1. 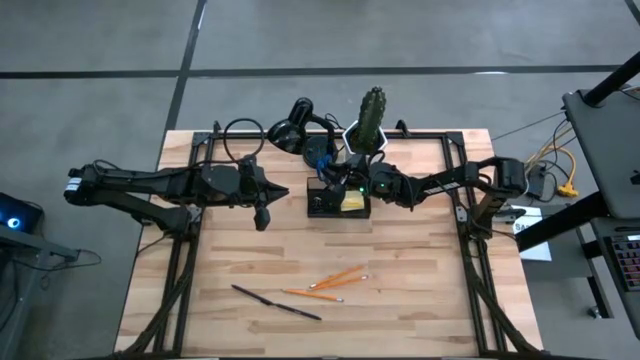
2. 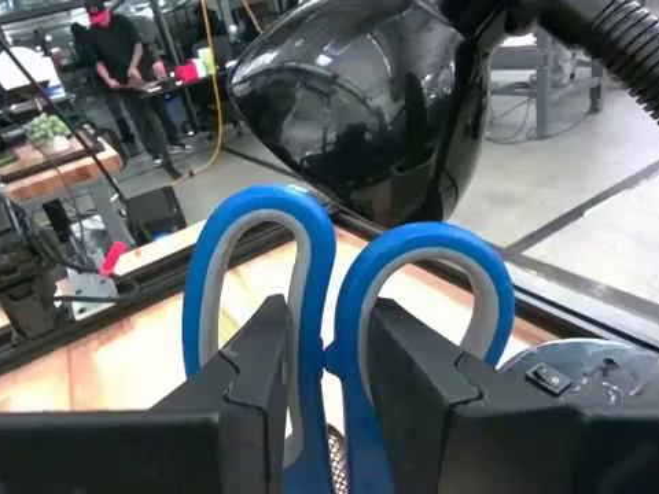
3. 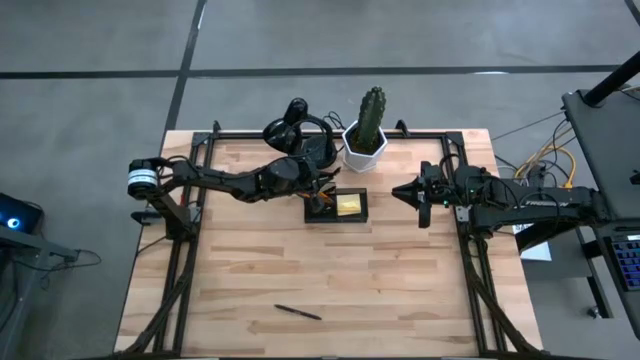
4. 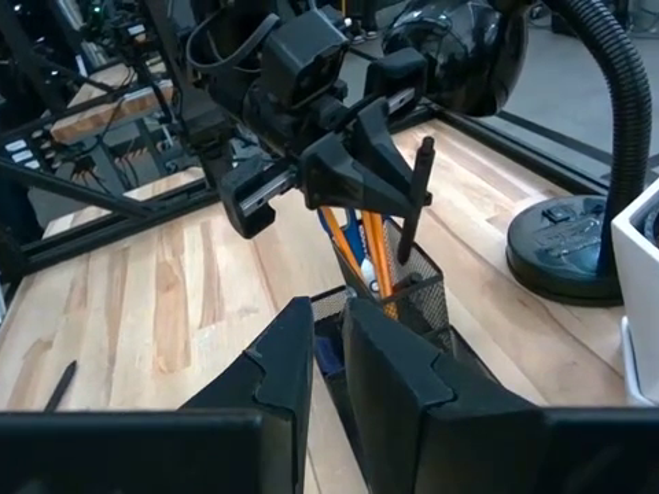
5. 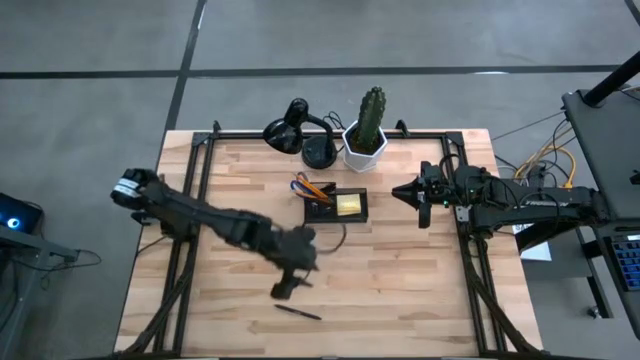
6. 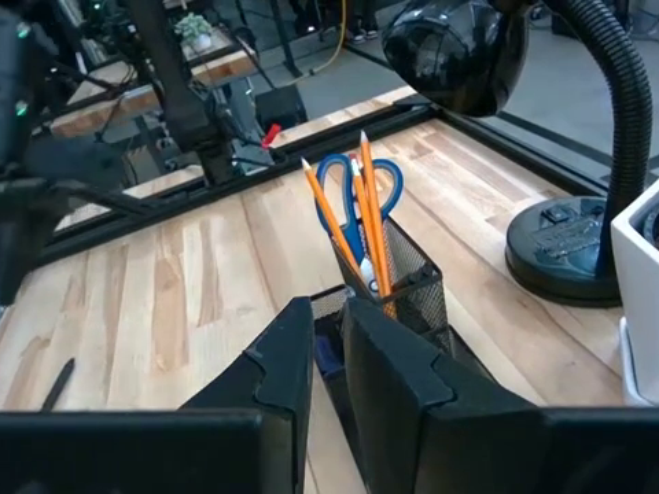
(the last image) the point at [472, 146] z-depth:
2 ft
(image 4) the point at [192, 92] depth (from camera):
2 ft
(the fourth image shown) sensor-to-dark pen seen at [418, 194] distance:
1 ft
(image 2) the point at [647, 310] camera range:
5 ft
